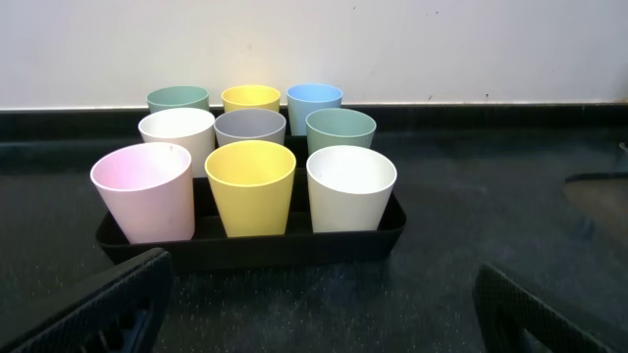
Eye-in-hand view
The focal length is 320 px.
The camera depth at point (290, 324) is 9.4 inches.
From the lens, the shallow black plastic tray at pixel (246, 249) is about 10.5 inches away.
Point (315, 324) has a depth from the camera of 9.4 inches.
Of point (264, 126) and point (104, 134), the one farther from the camera is point (104, 134).
From the viewpoint of this photo, point (100, 281) is 3.2 inches away.
